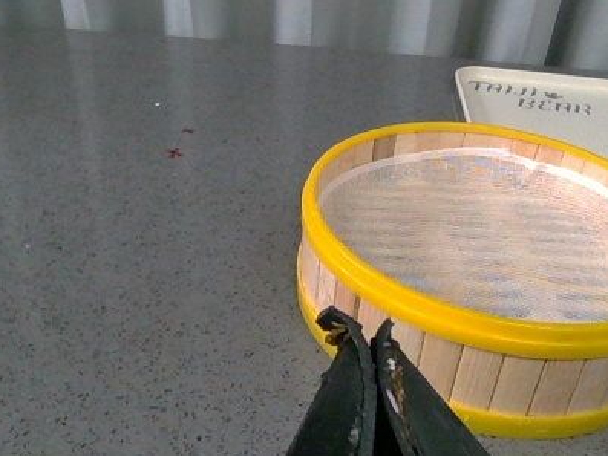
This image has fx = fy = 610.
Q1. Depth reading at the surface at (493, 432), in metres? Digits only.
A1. 0.284

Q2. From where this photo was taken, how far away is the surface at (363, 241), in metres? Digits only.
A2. 0.362

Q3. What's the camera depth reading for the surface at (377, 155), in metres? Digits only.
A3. 0.418

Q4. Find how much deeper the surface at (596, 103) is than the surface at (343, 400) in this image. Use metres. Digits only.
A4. 0.603

